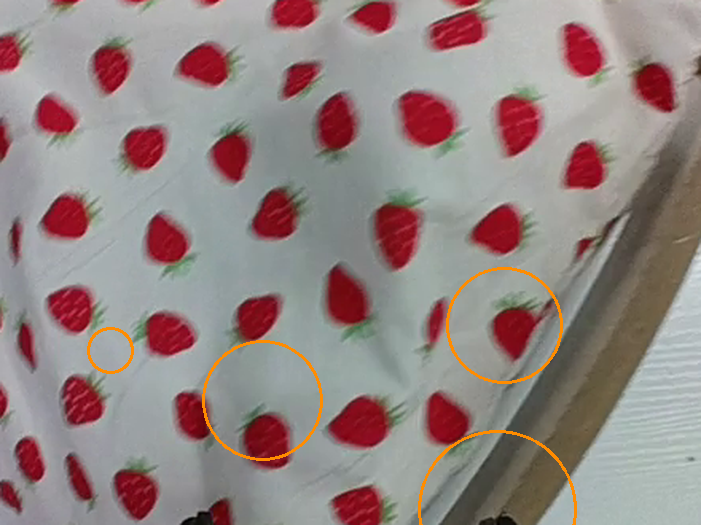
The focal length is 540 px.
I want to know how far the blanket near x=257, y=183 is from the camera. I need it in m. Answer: 0.178
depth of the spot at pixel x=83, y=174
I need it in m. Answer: 0.184
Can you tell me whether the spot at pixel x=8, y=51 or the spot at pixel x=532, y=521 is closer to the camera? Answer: spot at pixel x=532, y=521
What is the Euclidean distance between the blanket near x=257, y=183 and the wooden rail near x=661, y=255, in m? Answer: 0.129
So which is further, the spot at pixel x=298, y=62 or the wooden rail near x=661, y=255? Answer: spot at pixel x=298, y=62
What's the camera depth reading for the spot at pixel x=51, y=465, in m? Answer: 0.184
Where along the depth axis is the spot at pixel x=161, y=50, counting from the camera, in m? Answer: 0.182
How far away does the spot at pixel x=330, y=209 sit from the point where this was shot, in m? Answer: 0.166
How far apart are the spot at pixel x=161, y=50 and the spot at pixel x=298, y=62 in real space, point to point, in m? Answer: 0.055
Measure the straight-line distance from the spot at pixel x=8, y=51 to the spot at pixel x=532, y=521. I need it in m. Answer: 0.261
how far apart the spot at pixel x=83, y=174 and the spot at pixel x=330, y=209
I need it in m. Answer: 0.097
